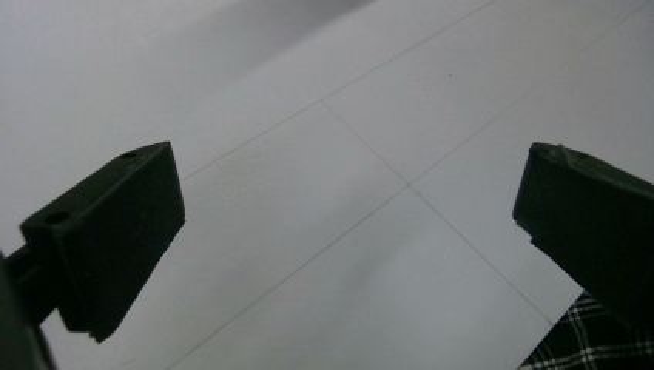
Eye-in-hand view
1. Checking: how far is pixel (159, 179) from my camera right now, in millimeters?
80
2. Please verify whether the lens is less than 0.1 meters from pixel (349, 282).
nope
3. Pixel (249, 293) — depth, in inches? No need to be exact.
7
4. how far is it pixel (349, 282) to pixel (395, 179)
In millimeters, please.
74
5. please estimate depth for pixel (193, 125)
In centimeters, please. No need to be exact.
24
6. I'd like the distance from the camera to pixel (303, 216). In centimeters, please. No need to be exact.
20
